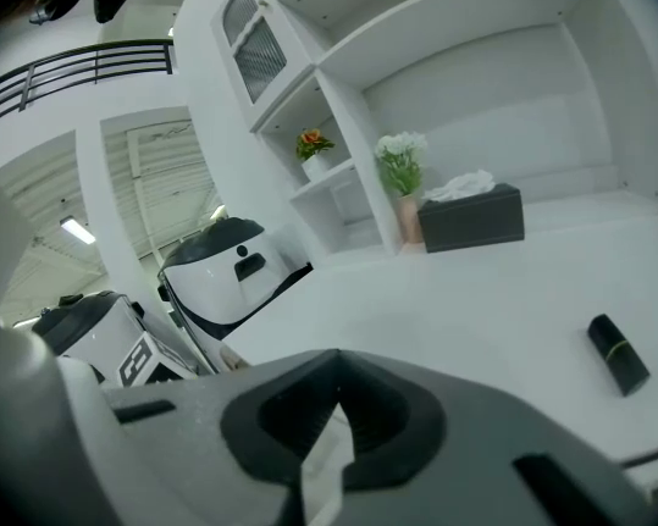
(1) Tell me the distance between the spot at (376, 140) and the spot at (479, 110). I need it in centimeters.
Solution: 30.9 cm
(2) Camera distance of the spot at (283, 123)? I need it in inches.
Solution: 19.6 in
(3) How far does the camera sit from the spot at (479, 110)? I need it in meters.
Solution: 0.320 m
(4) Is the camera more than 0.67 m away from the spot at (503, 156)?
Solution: nope
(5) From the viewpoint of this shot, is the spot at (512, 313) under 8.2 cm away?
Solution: nope
